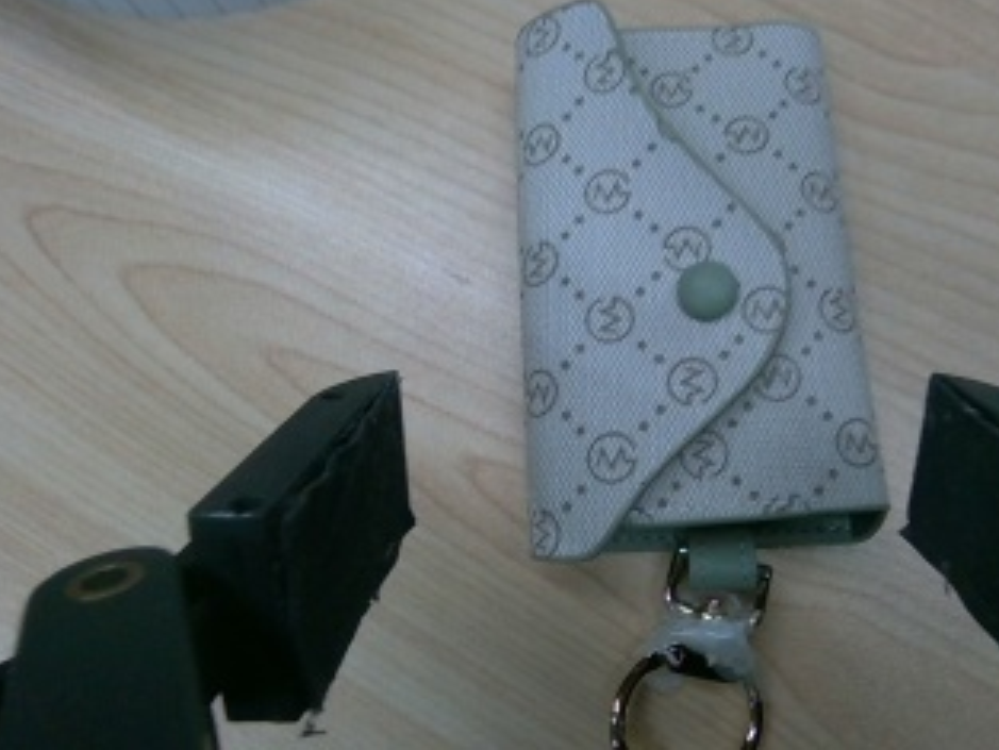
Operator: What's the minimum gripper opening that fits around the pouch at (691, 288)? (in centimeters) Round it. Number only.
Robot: 6
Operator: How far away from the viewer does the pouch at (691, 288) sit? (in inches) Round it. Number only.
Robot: 5
